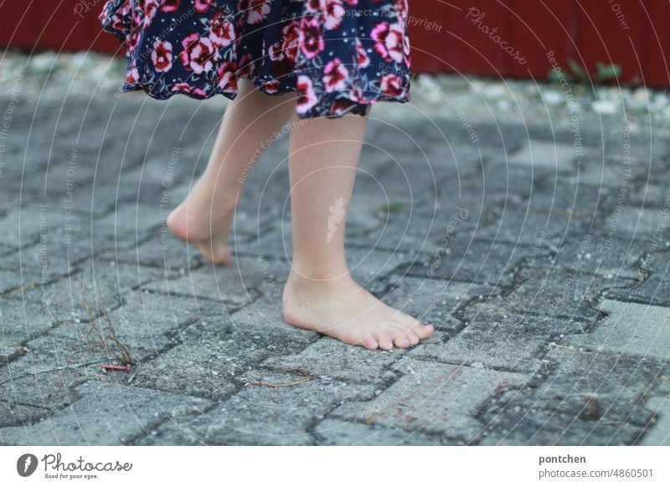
I'd like the distance from the camera to the dry stick on ground at pixel (x=113, y=334). Answer: 1.60 meters.
